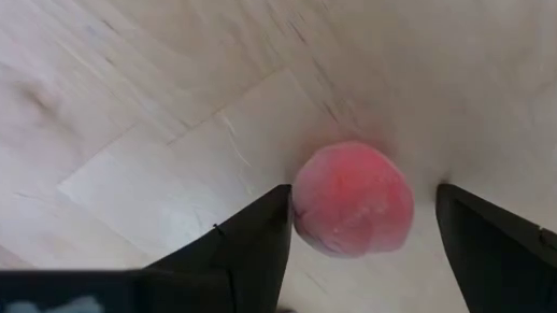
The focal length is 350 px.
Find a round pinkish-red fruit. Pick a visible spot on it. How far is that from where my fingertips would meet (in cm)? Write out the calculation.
Where the fingertips would meet: at (363, 198), depth ~ 10.9 cm
Round pinkish-red fruit: at (353, 199), depth ~ 9.2 cm
Ahead = object depth - fingertip depth = 9.2 - 10.9 = -1.7 cm
Right of the fingertips ~ -0.4 cm
Down from the fingertips ~ -0.3 cm
Total distance = sqrt(ahead**2 + right**2 + down**2) = sqrt((-1.7)**2 + (-0.4)**2 + (-0.3)**2) = 1.8 cm
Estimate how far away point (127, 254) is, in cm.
13.3
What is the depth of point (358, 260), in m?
0.12
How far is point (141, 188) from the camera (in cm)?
11.5
